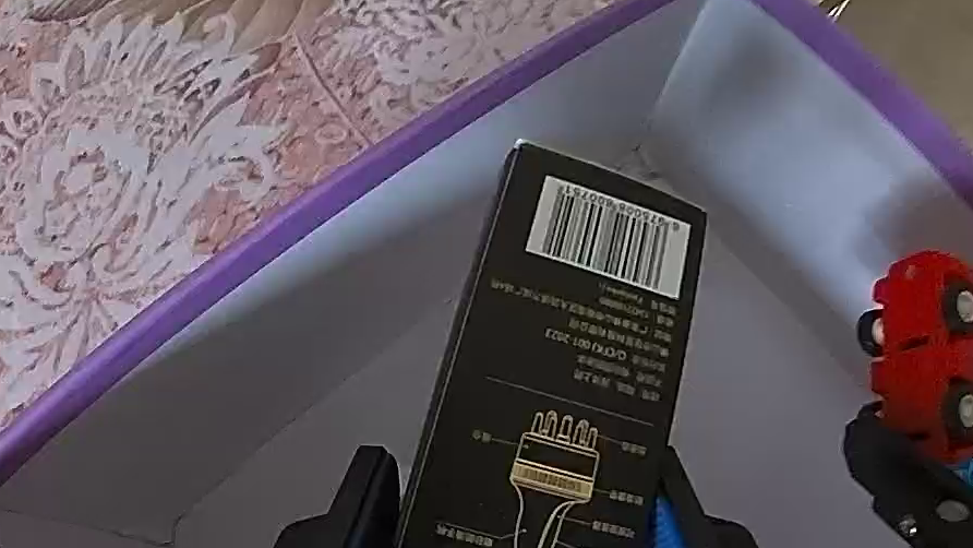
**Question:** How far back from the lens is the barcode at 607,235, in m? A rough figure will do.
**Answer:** 0.11 metres

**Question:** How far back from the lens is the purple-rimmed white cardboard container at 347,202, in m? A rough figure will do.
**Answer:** 0.13 metres

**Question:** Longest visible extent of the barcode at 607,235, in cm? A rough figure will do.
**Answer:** 3 centimetres

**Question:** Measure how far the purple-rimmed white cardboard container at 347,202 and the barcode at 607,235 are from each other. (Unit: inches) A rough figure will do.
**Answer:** 2 inches

